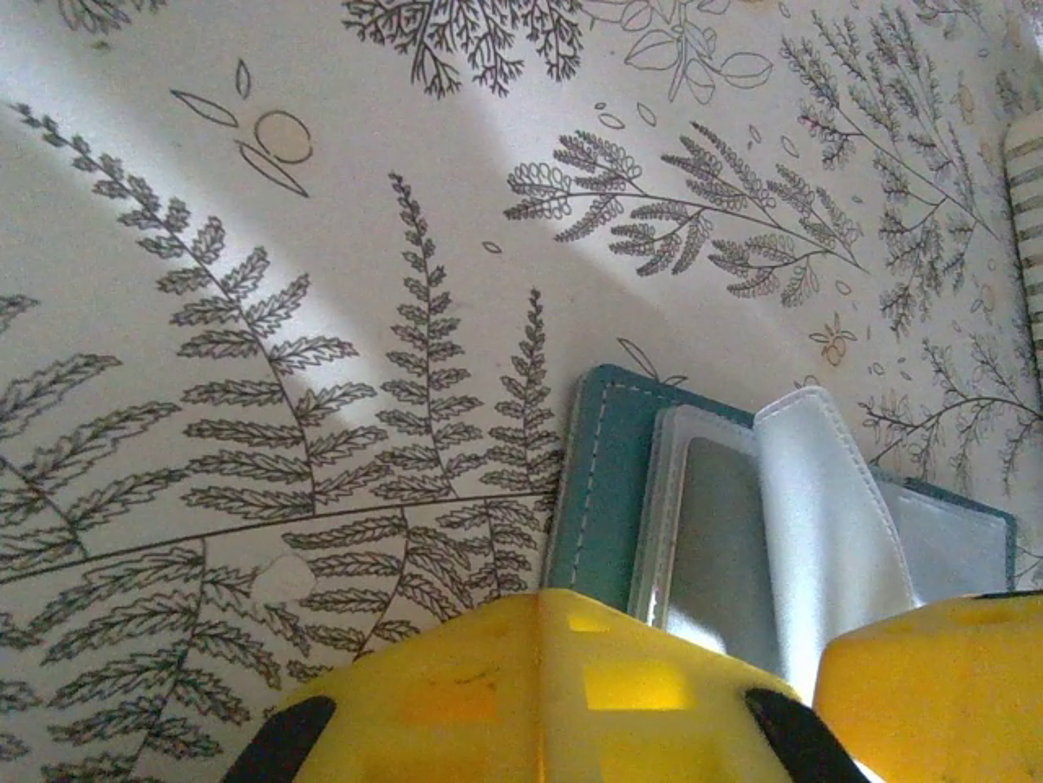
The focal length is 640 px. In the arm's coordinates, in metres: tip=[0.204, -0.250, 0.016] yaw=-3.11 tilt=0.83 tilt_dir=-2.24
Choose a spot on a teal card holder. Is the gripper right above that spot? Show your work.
Teal card holder: pixel (607, 490)
Spot straight below the gripper: (522, 620)
Gap right in the picture ~ 0.014 m
Gap up in the picture ~ 0.020 m
Picture right, in the arm's axes = (cos(yaw), sin(yaw)) = (cos(-3.11), sin(-3.11)) = (-1.000, -0.032)
Picture up, in the arm's axes = (-sin(yaw), cos(yaw)) = (0.032, -1.000)
Move = gap right * picture right + gap up * picture up = 0.014 * (-1.000, -0.032) + 0.020 * (0.032, -1.000) = (-0.013, -0.020) m
Target = tip + move = (0.204, -0.250) + (-0.013, -0.020) = (0.191, -0.270) m
Length of the move = sqrt((-0.013)**2 + (-0.020)**2) = 0.024 m
Lined up (within 0.02 m)? 0.024 >= 0.02, so no
